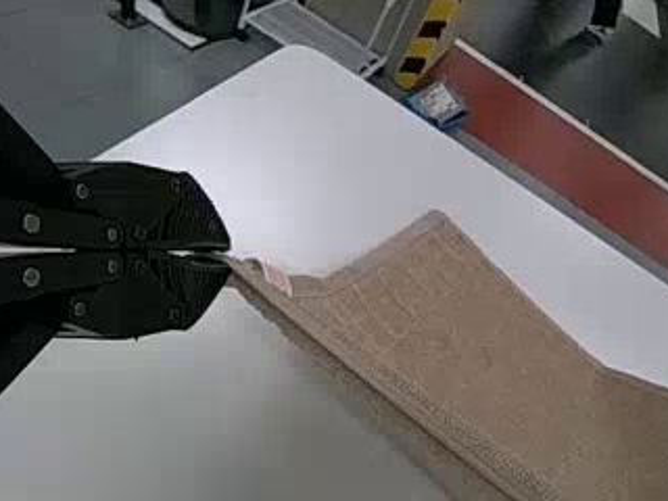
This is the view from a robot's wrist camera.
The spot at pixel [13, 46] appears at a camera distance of 151.6 cm.
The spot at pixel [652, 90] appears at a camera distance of 369.5 cm.
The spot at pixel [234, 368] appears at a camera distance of 29.8 cm.
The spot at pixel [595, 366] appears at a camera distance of 39.2 cm.
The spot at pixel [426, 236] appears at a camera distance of 42.3 cm.
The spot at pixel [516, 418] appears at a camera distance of 33.5 cm.
